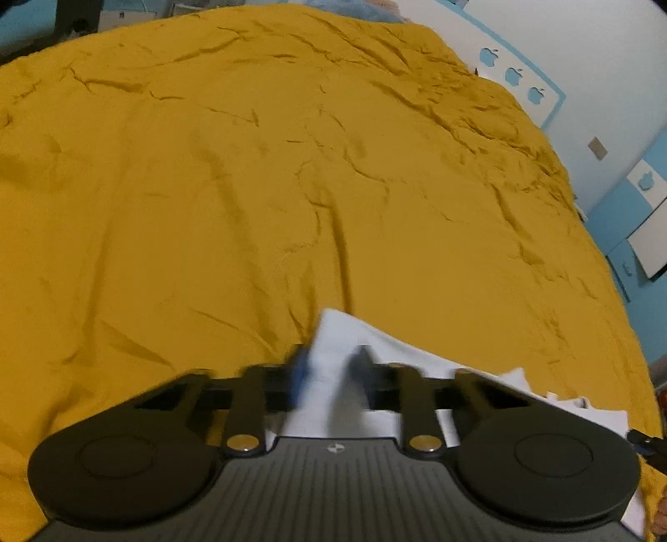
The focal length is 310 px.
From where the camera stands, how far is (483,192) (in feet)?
1.642

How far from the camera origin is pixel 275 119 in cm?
33.2

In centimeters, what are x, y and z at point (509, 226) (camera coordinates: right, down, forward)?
(29.6, -9.0, 46.8)

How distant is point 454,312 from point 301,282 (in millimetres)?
148

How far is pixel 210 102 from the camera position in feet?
0.973

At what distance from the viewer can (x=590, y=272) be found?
0.599 meters

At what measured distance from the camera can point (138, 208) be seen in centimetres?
18.0

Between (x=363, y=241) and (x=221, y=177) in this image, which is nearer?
(x=221, y=177)

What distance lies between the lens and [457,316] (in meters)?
0.268

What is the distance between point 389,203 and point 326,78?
0.388 m

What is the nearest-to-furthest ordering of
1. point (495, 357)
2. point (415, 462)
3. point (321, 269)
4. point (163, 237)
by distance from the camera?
point (415, 462), point (163, 237), point (321, 269), point (495, 357)

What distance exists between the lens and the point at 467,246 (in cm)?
35.5

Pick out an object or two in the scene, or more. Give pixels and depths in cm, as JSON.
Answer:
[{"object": "mustard bedspread", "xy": [292, 188], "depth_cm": 26.5}]

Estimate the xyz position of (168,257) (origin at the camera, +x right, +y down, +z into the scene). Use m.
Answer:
(-0.105, -0.013, 0.173)

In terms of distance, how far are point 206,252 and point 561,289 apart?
1.727ft

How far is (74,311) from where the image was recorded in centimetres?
12.2

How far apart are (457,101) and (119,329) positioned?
46.13 inches

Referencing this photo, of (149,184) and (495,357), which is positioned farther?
(495,357)
